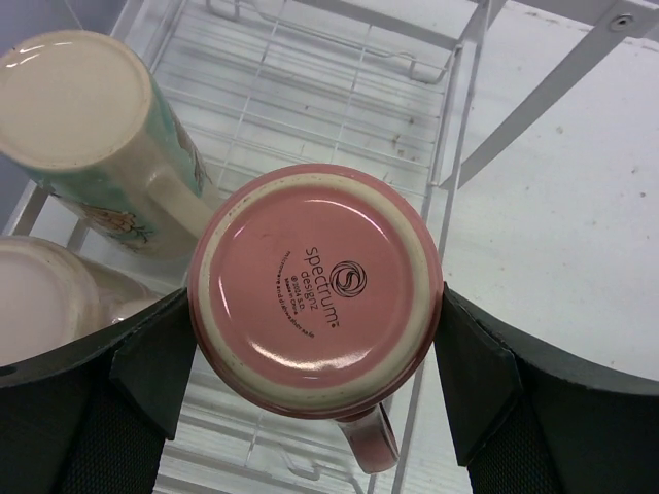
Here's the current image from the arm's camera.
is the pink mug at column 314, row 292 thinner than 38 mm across no
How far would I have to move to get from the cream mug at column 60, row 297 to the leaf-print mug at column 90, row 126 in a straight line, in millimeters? 79 mm
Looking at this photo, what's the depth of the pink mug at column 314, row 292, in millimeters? 128 mm
